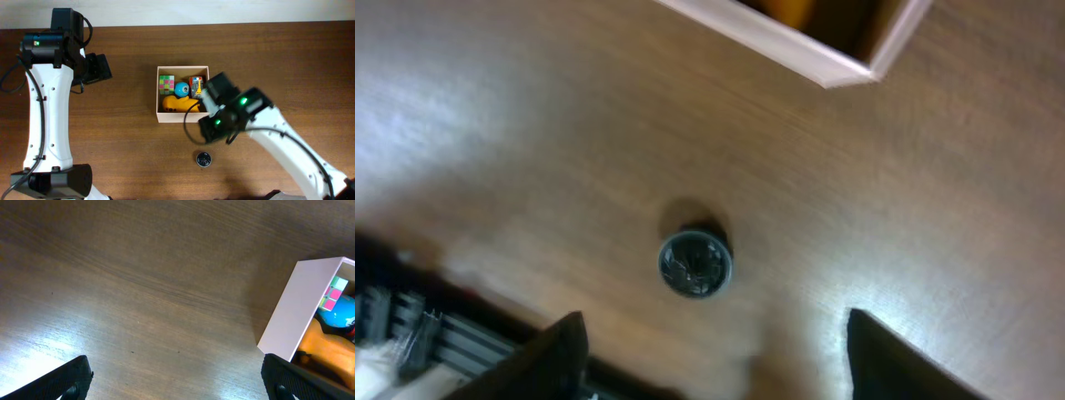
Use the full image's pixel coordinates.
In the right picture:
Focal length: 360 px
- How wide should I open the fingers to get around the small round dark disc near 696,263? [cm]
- About 5.0 cm, judging by the image.
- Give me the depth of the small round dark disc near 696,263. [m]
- Somewhere near 0.246 m.
